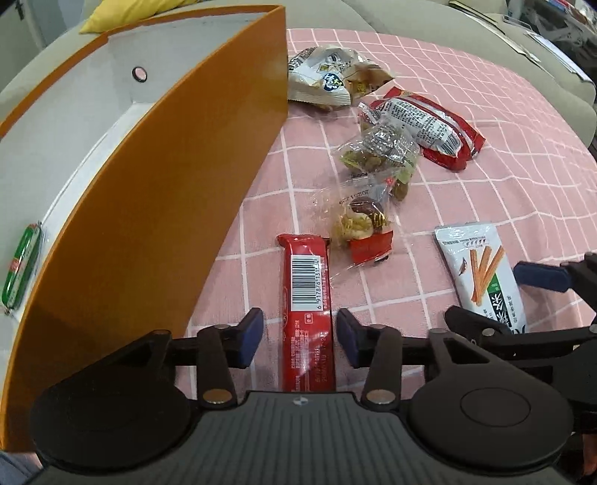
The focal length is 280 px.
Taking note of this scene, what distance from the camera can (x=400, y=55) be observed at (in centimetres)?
34.1

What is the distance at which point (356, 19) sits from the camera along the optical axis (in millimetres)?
462

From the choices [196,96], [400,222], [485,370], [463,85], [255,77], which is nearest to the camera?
[485,370]

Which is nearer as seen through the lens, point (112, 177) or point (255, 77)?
point (112, 177)

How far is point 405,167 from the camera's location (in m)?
0.19

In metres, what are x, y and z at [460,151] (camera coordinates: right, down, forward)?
(0.151, -0.093, 0.220)

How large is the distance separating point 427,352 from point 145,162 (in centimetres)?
12.3

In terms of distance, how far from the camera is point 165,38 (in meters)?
0.19

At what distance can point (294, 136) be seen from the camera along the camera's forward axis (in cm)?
23.7

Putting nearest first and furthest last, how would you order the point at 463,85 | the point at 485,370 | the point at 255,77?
the point at 485,370 → the point at 255,77 → the point at 463,85

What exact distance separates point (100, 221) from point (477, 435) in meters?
0.12

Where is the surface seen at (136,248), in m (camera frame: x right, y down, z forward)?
(-0.066, 0.000, 0.098)

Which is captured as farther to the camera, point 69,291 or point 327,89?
point 327,89

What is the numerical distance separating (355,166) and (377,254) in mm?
66

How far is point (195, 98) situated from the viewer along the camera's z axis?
0.345ft

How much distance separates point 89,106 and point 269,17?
22.2 centimetres

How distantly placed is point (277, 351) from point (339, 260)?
7.0 cm

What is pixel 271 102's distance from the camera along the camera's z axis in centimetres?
19.5

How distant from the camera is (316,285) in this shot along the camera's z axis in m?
0.16

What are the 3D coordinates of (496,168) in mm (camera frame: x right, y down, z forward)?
(204, -85, 229)

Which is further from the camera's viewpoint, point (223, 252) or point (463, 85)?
point (463, 85)

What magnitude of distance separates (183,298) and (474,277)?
7.55 inches

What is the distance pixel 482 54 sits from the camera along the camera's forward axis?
423 mm
